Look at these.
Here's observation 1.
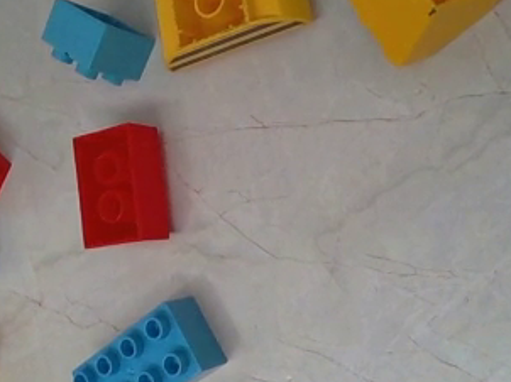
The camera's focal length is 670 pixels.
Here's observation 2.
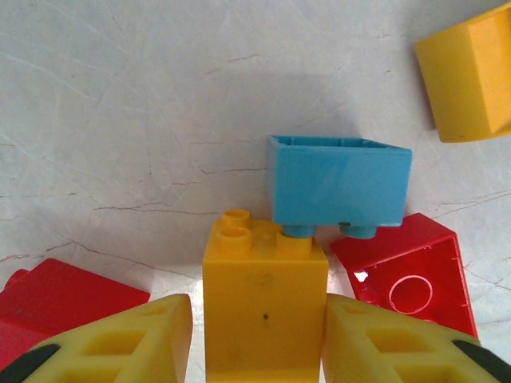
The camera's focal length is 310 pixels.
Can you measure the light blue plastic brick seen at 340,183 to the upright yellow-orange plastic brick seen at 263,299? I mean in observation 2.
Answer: Approximately 0.035 meters
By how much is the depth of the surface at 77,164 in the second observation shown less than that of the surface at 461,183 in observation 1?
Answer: 0.123 meters
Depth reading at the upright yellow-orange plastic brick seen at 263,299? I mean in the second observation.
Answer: Approximately 0.079 meters
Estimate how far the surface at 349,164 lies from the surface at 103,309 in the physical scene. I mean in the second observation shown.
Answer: Approximately 0.085 meters
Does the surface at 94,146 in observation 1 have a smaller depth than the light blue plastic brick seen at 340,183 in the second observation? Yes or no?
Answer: No
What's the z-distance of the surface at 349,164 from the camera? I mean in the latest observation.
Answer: Approximately 0.072 meters
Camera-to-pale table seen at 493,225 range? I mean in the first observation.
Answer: Approximately 0.219 meters
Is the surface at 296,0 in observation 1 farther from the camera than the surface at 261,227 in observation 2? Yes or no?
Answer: Yes
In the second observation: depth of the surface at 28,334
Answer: Approximately 0.081 meters
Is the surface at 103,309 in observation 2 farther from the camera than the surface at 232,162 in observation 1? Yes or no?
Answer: No
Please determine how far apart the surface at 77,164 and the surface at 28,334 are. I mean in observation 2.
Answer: Approximately 0.051 meters
